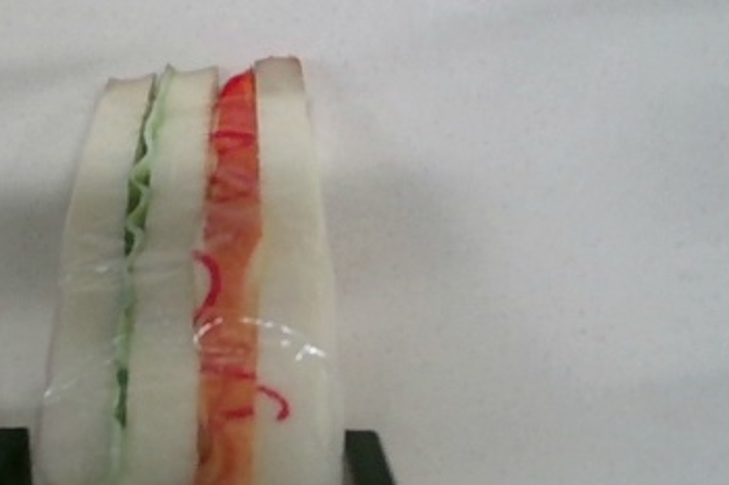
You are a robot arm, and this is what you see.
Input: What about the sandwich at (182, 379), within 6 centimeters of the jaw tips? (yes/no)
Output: yes
